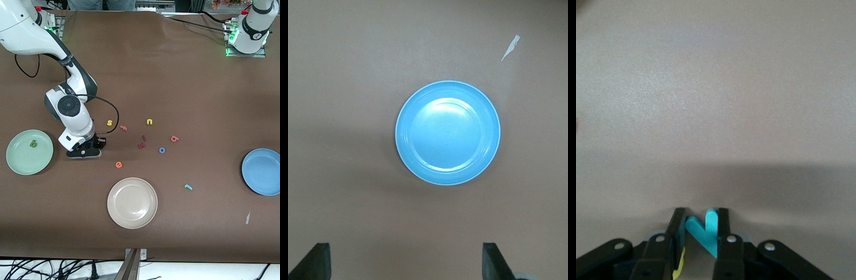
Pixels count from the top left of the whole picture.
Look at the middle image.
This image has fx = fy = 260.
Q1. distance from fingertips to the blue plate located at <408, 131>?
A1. 34.0 cm in a straight line.

